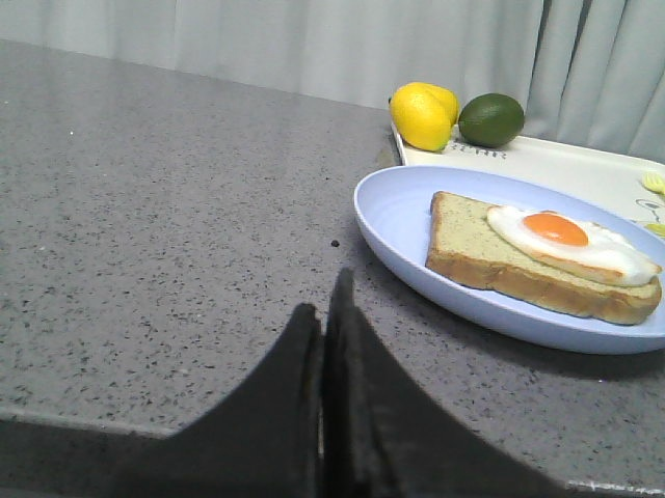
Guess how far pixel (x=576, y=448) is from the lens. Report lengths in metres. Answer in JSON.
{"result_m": 0.209}
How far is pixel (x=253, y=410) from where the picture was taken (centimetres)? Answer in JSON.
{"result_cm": 6.9}
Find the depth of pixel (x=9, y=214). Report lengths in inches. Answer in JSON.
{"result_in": 11.8}
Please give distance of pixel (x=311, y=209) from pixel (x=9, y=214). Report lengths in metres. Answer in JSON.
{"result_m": 0.192}
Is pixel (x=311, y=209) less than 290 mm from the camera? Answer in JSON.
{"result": false}
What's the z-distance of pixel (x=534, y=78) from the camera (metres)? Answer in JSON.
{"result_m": 0.754}
